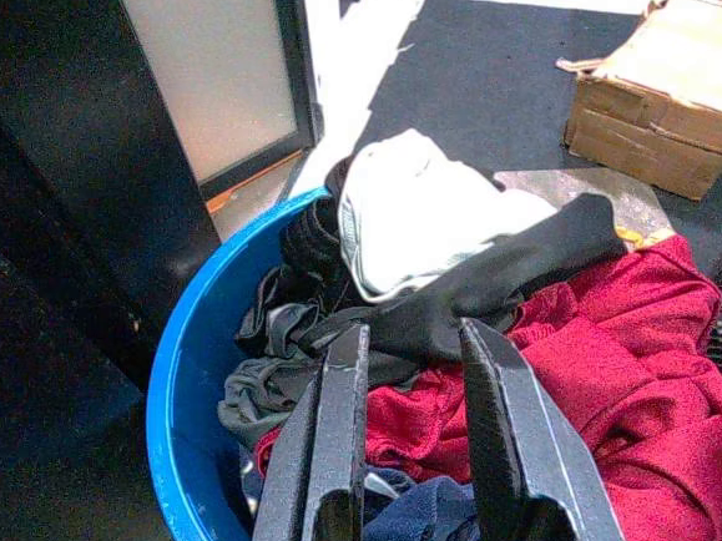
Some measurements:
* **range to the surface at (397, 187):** 34.3 centimetres
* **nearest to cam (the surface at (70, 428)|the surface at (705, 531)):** the surface at (705, 531)
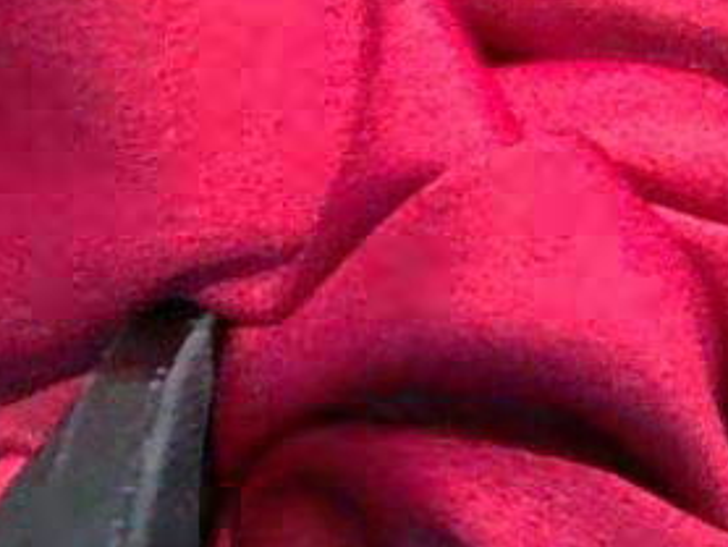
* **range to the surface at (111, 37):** 8.9 centimetres
